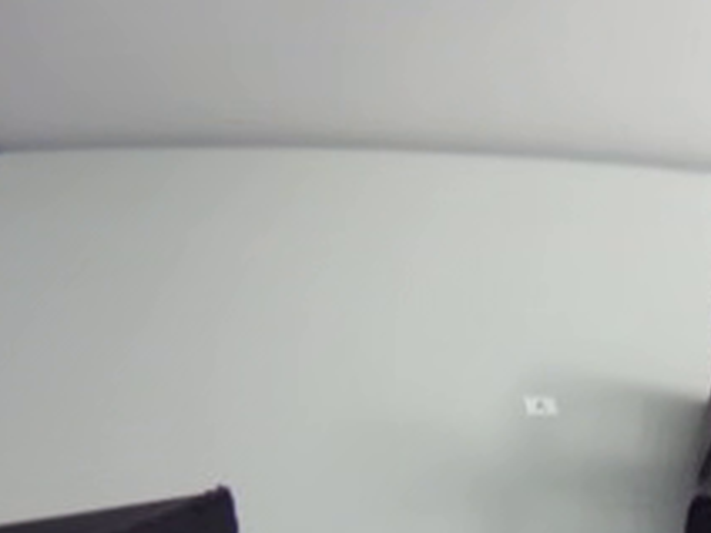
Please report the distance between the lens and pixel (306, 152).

About 735 mm

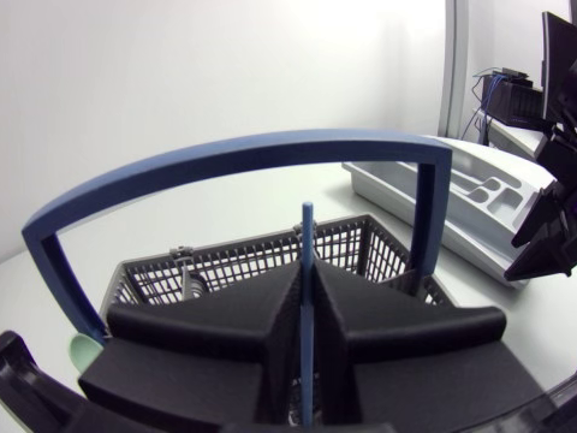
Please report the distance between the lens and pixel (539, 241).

About 168 mm

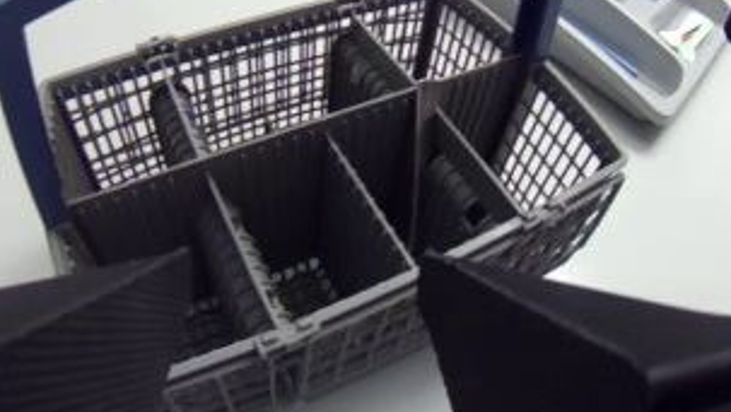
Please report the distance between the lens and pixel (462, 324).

About 93 mm

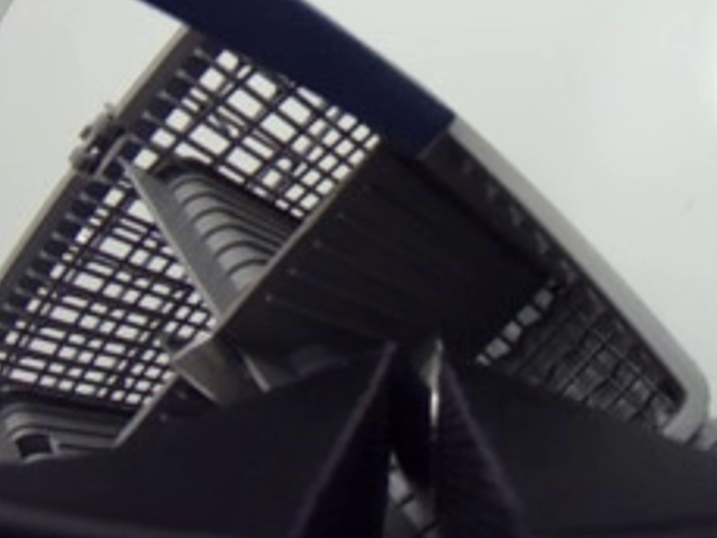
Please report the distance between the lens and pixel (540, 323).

About 214 mm

